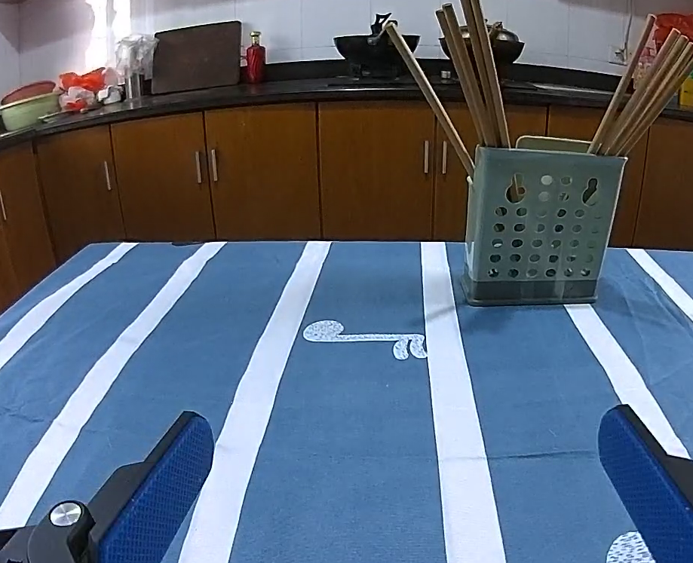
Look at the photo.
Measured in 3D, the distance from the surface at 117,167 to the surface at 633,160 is 188 cm.
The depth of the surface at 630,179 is 145 cm.
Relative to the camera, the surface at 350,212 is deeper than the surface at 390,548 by 138 cm.
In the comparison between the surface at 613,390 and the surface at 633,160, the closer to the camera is the surface at 613,390.
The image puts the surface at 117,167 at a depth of 152 cm.
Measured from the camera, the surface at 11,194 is 138 cm away.
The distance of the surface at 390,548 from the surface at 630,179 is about 169 cm.
